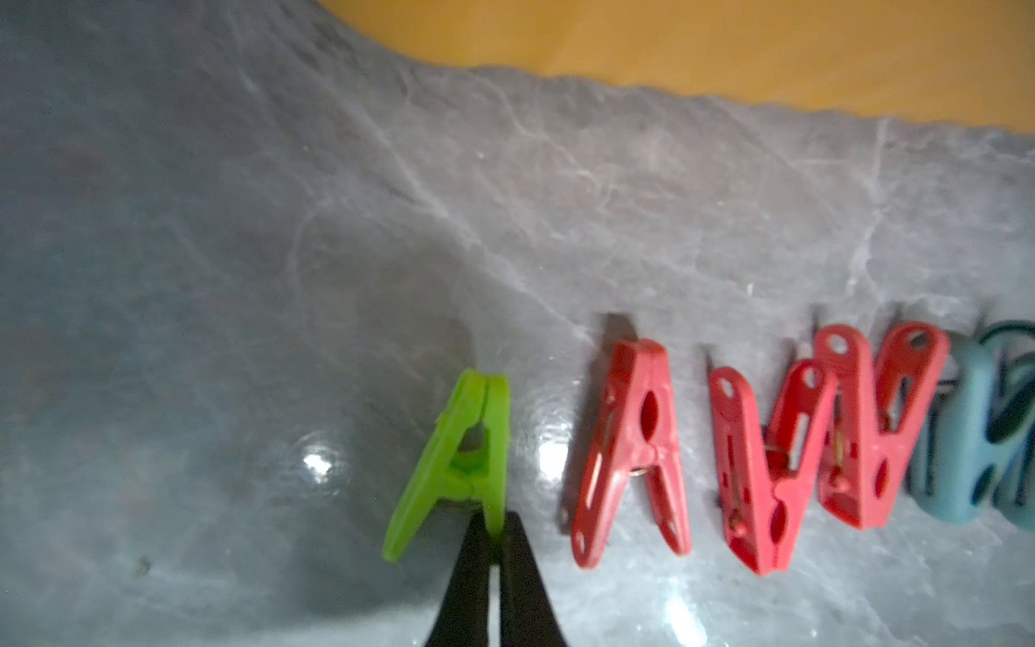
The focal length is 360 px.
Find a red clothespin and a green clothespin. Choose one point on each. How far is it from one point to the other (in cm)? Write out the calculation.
Red clothespin: at (871, 439), depth ≈ 9.8 cm
Green clothespin: at (454, 475), depth ≈ 8.4 cm
Gap in the image plane ≈ 11.2 cm
Depth gap = 9.8 - 8.4 = 1.4 cm
Total distance = √(gap in the image plane² + depth gap²) = √(11.2² + 1.4²) = 11.3 cm
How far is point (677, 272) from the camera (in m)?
0.095
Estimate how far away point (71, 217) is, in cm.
7.3
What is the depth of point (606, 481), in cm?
8.8
